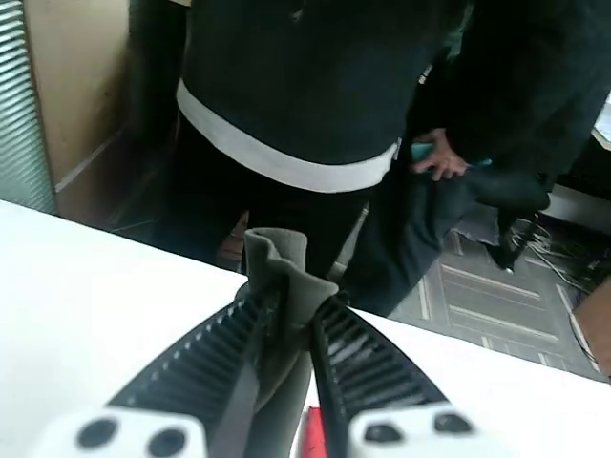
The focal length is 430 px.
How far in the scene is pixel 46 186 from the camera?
1173 mm

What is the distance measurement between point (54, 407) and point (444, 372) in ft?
1.367

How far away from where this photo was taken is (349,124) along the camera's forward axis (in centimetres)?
60.8

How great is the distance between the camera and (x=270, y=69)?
57.1 cm

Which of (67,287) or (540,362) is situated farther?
(540,362)

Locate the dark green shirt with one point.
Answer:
(278, 259)

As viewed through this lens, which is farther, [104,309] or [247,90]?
[247,90]

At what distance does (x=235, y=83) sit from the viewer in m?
0.604

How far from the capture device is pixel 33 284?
1.526ft

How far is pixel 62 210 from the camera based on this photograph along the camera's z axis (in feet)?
4.227

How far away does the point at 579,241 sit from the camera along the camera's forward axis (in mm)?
2199

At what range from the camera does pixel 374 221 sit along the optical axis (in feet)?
3.493

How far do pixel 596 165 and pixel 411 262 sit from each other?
1368 millimetres

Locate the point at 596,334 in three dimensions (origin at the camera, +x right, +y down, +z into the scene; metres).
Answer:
(1.046, 0.391, 1.604)

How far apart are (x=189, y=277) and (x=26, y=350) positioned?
0.179m

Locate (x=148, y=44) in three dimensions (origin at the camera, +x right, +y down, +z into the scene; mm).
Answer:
(-560, -623, 1455)

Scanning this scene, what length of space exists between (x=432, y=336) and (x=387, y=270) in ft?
1.677

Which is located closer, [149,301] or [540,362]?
[149,301]
